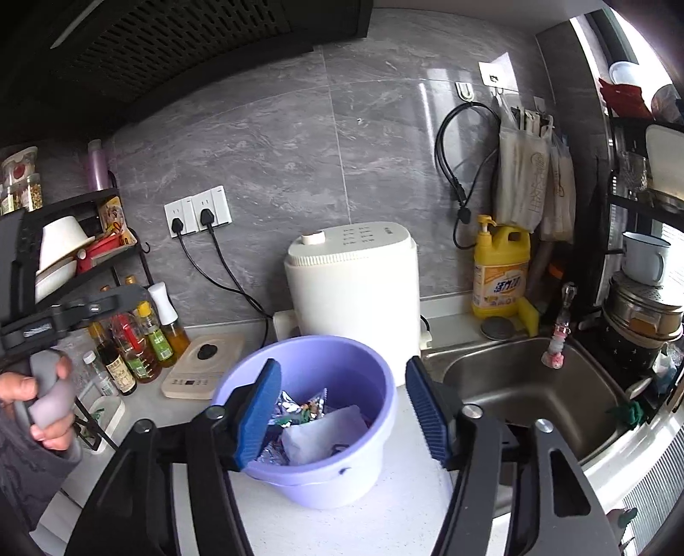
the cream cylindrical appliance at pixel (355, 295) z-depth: 35 centimetres
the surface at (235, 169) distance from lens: 49 centimetres
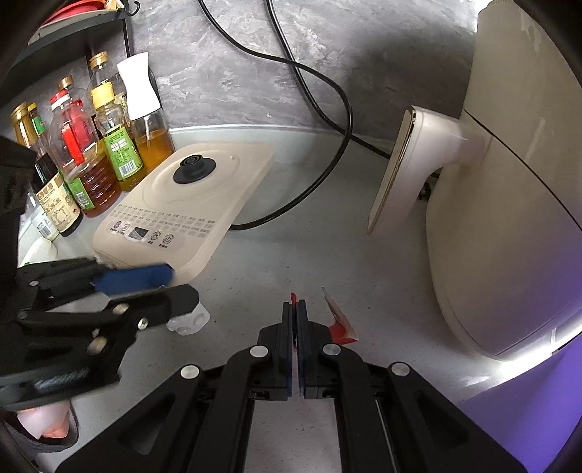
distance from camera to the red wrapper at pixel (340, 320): 13 centimetres
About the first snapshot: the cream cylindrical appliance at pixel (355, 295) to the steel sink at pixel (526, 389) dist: 52 centimetres
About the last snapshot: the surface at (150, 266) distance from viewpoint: 13 centimetres
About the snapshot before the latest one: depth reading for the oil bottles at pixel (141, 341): 51 centimetres
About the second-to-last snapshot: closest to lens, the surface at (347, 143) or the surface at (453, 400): the surface at (453, 400)
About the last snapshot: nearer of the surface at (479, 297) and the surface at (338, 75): the surface at (479, 297)
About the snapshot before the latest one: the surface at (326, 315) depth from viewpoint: 37 centimetres
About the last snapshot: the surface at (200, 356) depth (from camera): 14 centimetres
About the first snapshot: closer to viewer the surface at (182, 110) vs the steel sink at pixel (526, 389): the surface at (182, 110)
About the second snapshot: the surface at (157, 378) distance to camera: 12 centimetres
